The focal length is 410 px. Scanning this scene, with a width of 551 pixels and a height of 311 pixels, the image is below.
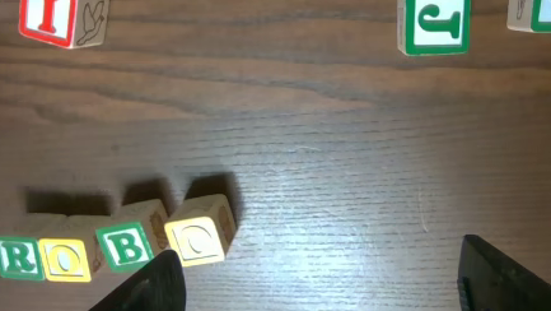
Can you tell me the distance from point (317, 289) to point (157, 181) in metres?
0.127

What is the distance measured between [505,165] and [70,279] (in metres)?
0.272

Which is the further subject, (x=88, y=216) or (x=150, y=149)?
(x=88, y=216)

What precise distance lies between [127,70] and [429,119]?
180 mm

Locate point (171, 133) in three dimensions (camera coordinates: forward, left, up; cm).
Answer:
(26.0, 6.3, 1.4)

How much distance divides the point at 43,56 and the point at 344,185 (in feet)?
0.650

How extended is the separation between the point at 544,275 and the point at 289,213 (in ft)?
0.544

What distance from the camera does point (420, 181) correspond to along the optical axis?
0.244 meters

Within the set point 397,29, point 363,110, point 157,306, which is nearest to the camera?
point 157,306

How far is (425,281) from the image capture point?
26.6 centimetres

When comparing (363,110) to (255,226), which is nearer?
(363,110)

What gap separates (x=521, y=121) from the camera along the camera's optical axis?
0.730 ft

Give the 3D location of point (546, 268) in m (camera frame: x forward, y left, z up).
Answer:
(0.249, -0.171, -0.071)

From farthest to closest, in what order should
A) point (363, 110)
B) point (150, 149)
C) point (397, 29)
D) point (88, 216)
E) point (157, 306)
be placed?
point (88, 216)
point (150, 149)
point (363, 110)
point (397, 29)
point (157, 306)

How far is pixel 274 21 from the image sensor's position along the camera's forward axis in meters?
0.227

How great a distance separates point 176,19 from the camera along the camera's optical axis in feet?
0.774

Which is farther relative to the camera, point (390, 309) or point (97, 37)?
point (390, 309)

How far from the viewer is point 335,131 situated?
24.3 centimetres

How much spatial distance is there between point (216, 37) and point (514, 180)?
0.193 metres

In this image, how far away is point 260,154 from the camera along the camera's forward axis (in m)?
0.255

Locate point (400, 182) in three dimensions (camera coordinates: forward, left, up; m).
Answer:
(0.247, -0.076, -0.016)

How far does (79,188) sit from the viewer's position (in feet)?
0.932

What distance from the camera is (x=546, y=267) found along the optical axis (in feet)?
0.817
